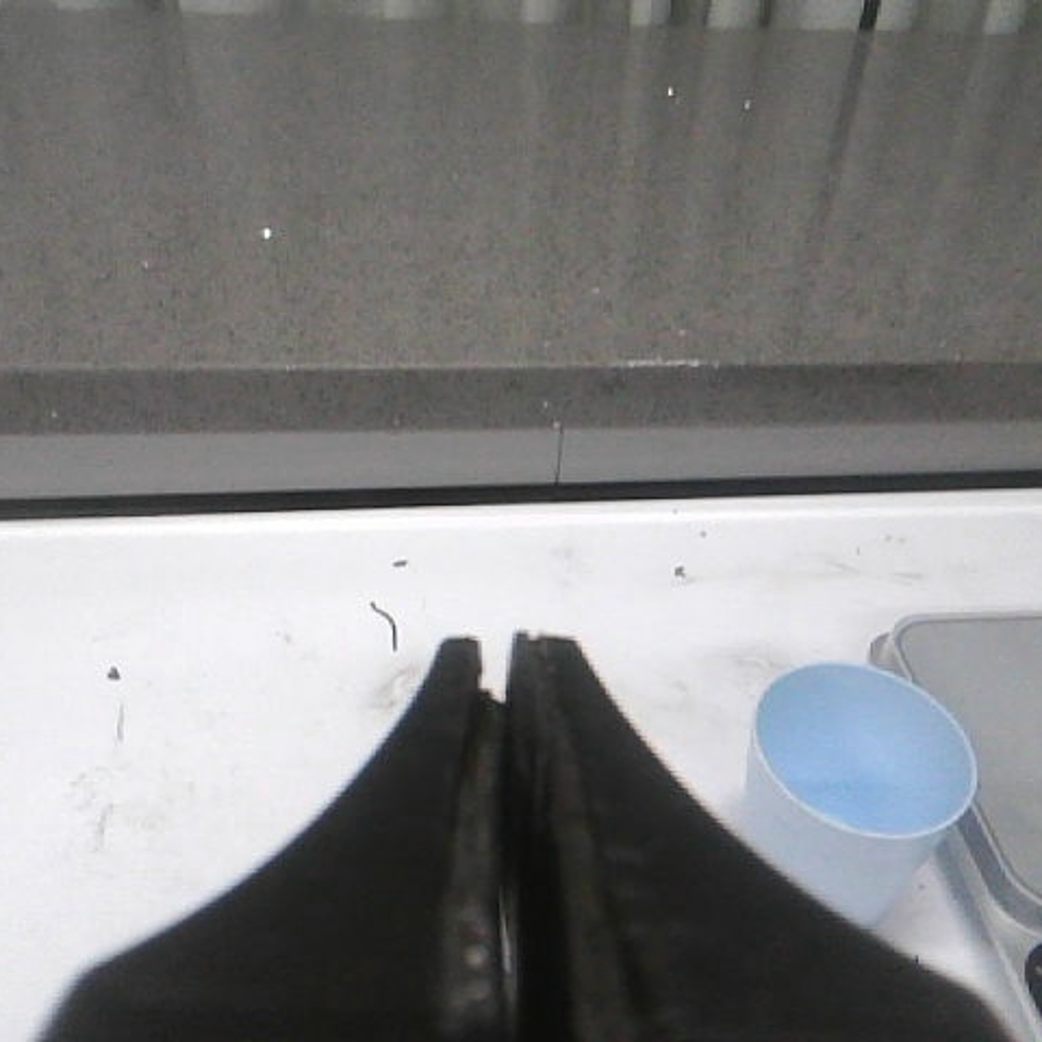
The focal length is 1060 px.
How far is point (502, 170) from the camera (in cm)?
74.1
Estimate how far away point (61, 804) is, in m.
0.43
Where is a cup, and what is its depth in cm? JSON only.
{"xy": [862, 769], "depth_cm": 42.4}
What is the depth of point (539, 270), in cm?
62.3
